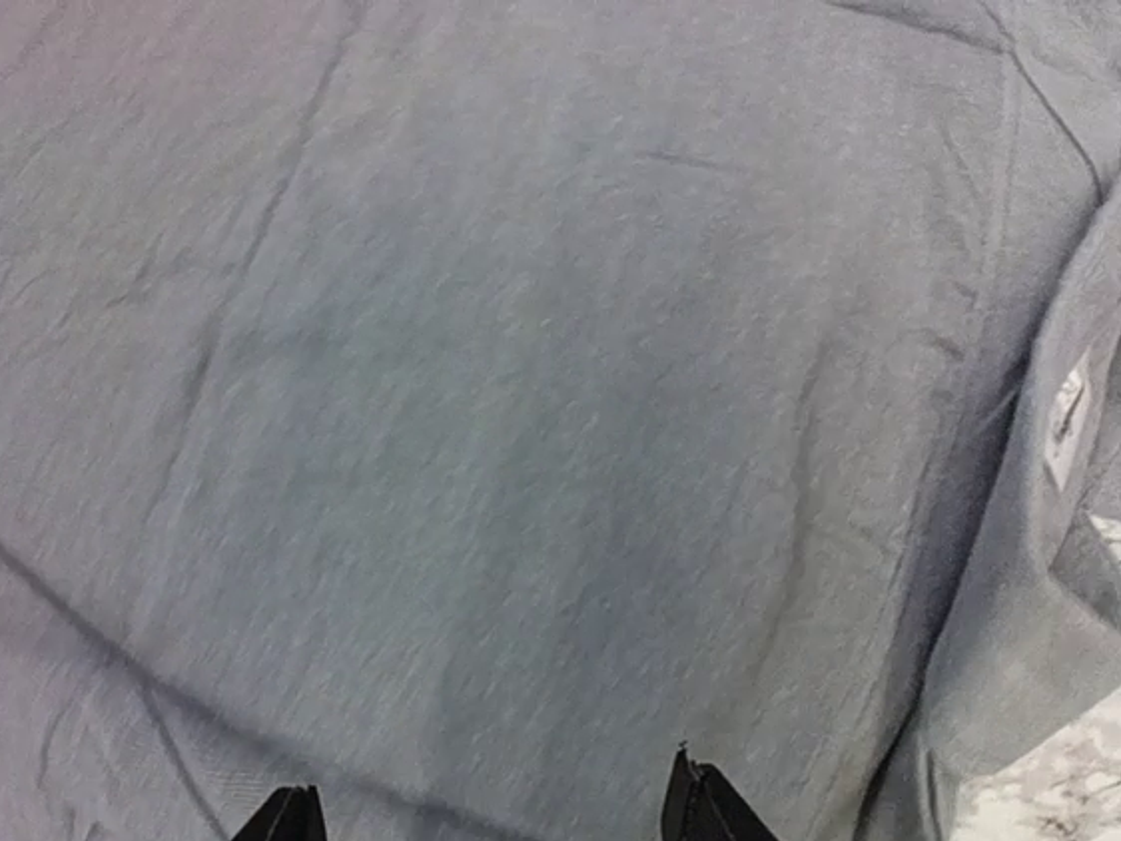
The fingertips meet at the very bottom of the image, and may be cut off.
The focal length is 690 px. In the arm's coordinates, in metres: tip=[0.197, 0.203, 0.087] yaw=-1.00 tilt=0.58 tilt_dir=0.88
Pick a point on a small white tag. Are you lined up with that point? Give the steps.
Small white tag: at (1066, 429)
Where the gripper would land: (532, 704)
Gap right in the image ≈ 0.152 m
Gap up in the image ≈ 0.066 m
Image right, in the arm's axes = (cos(yaw), sin(yaw)) = (cos(-1.00), sin(-1.00)) = (0.540, -0.841)
Image up, in the arm's axes = (-sin(yaw), cos(yaw)) = (0.841, 0.540)
Move = gap right * image right + gap up * image up = 0.152 * (0.540, -0.841) + 0.066 * (0.841, 0.540) = (0.138, -0.092) m
Goal = tip + move = (0.197, 0.203) + (0.138, -0.092) = (0.335, 0.111) m
Length of the move = sqrt(0.138^2 + (-0.092)^2) = 0.166 m
Lined up (within 0.02 m)? 0.166 >= 0.02, so no
